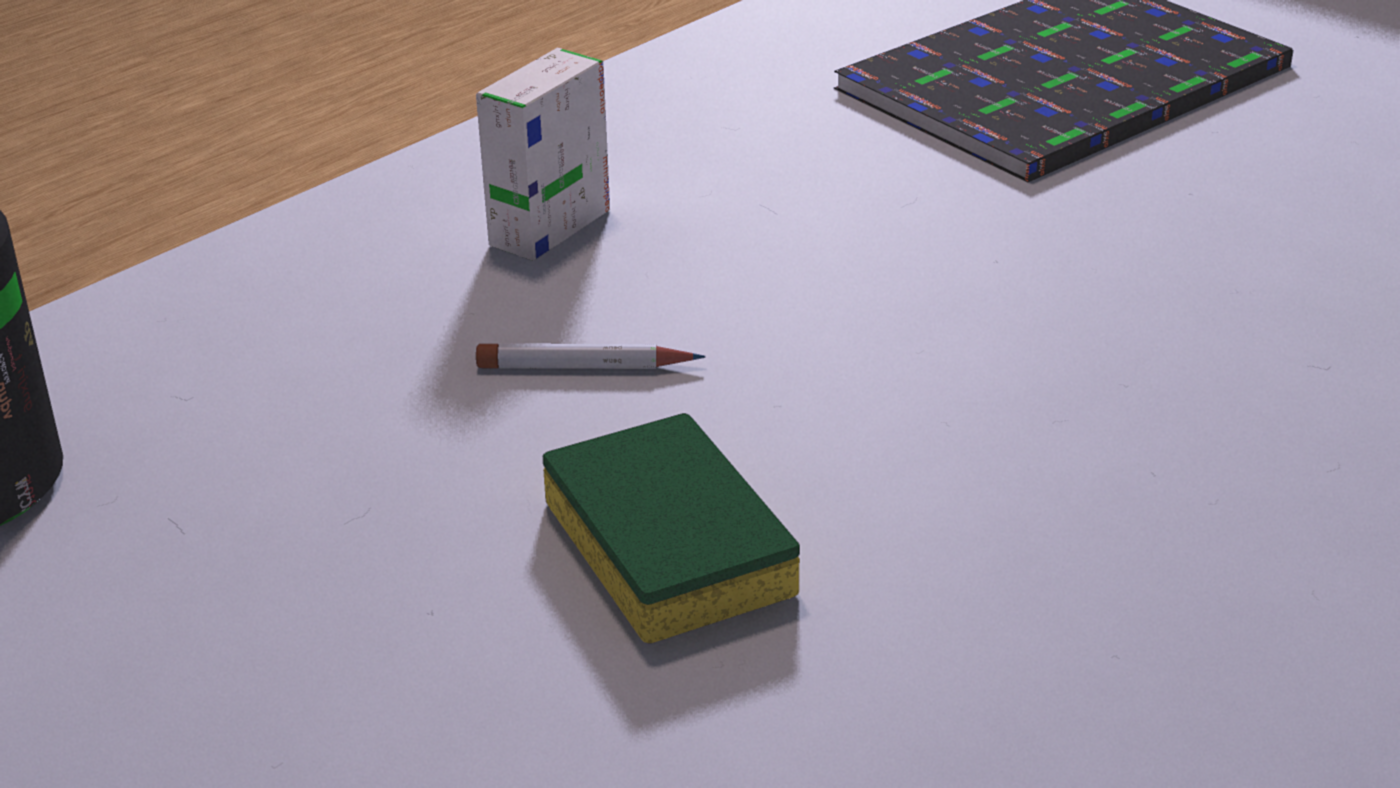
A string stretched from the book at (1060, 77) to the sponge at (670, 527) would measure 49.8 cm.
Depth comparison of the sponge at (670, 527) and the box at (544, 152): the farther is the box.
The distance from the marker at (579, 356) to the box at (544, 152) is 12.7 cm.
